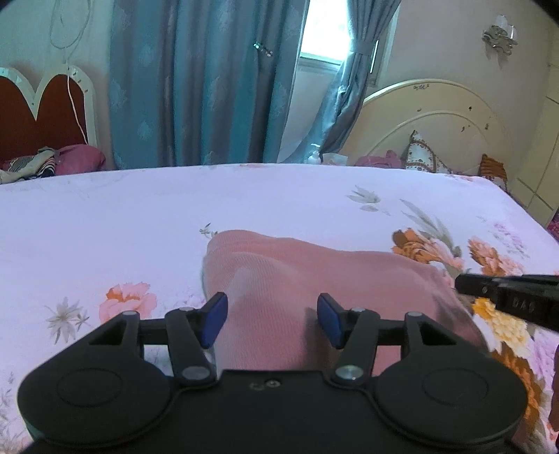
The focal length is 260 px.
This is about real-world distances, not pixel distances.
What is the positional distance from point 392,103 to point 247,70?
782 millimetres

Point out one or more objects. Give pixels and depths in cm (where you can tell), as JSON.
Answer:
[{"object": "red heart-shaped headboard", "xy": [45, 115]}, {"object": "cream headboard", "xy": [437, 133], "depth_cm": 128.8}, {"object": "pink knit garment", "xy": [314, 279]}, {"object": "floral bedsheet", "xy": [140, 217], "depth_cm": 29.5}]

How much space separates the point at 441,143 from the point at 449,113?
0.698 ft

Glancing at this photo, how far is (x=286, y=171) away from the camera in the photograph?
42.5 cm

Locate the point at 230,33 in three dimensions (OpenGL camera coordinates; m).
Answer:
(-0.181, 0.843, -0.824)

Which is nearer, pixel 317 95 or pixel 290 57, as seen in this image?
pixel 290 57

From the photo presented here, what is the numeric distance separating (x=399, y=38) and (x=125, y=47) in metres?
1.35

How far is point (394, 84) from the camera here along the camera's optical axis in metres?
1.11

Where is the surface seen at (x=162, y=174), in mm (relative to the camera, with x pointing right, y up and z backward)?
(-178, 99, -382)

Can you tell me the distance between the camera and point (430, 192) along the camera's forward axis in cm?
46.5

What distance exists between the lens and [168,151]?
1.11m

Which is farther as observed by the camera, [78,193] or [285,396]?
[78,193]

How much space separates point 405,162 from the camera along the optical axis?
50.51 inches

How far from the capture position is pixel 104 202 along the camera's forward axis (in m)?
0.31

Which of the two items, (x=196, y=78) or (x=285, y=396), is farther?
(x=196, y=78)

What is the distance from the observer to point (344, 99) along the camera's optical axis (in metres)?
1.08

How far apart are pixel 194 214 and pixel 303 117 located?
1.08m

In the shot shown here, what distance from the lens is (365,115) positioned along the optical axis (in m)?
1.19
